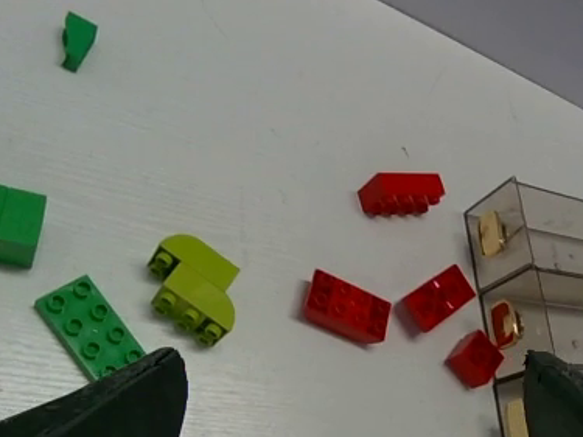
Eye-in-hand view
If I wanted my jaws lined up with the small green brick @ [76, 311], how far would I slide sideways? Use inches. left 6.3 inches
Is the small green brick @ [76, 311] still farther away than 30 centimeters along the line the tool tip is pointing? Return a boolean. false
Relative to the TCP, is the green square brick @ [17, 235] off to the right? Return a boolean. false
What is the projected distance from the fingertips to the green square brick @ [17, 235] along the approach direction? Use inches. 5.5 inches
